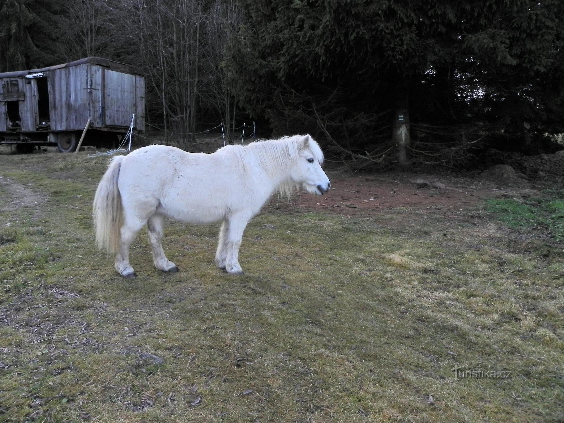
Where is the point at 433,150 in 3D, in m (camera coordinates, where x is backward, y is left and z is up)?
(-10.78, -4.46, 1.79)

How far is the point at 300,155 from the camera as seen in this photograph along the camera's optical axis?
435 centimetres

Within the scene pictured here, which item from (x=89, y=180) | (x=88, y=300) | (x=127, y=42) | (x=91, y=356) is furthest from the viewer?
(x=127, y=42)

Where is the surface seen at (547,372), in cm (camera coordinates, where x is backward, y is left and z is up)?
(-264, -192, -116)

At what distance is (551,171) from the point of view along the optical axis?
35.4 ft

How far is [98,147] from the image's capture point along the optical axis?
50.2ft

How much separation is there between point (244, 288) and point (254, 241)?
1.65 m

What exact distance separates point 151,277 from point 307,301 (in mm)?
1726

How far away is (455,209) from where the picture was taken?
7.17 m

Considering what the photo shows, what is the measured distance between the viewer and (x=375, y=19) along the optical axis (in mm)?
8047

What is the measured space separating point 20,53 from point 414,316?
24.3 metres

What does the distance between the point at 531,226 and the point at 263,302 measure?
4.94 m

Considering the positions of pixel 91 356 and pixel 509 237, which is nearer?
pixel 91 356

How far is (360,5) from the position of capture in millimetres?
7797

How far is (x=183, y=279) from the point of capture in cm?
403

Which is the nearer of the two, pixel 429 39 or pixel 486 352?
pixel 486 352

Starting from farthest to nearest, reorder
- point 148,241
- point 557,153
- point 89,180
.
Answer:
point 557,153 → point 89,180 → point 148,241

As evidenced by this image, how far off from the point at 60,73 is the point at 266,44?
9.36m

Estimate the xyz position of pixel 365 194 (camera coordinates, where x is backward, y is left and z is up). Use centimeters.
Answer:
(-877, -199, 40)

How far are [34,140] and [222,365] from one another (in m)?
17.2

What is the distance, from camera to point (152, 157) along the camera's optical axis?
3787 millimetres

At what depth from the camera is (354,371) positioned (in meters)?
2.61
